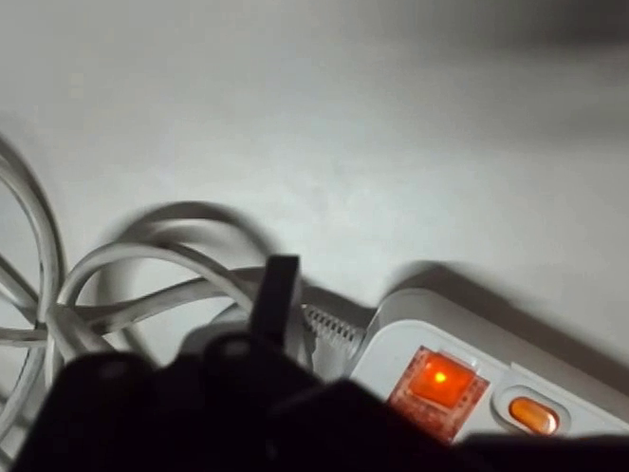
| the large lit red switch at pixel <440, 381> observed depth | 0.286 m |
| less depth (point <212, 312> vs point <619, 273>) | point <619, 273> |
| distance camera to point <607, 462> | 0.091 m |
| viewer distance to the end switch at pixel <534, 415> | 0.284 m |
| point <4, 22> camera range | 0.316 m |
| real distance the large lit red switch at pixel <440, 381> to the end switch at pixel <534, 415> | 0.041 m |
